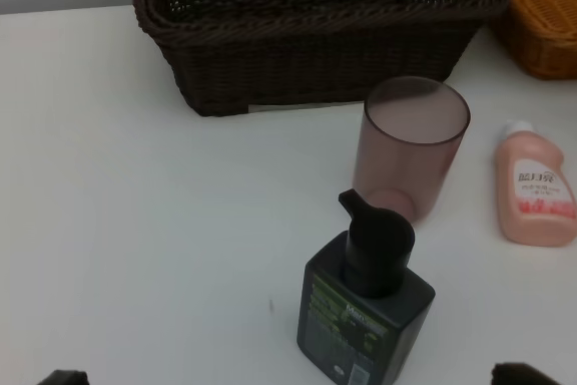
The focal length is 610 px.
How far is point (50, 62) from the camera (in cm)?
61.6
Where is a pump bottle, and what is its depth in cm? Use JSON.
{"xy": [364, 307], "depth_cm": 31.7}
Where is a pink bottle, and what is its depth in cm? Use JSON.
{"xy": [537, 186], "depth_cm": 47.0}
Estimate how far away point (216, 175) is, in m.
0.526
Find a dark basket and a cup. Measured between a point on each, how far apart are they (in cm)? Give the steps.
Dark basket: pixel (317, 46), depth ≈ 50.4 cm
Cup: pixel (414, 145), depth ≈ 40.6 cm
Offset in the image plane ≈ 11.1 cm
Depth offset = 50.4 - 40.6 = 9.8 cm
Straight-line distance = √(offset in the image plane² + depth offset²) = √(11.1² + 9.8²) = 14.8 cm
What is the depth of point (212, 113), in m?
0.566
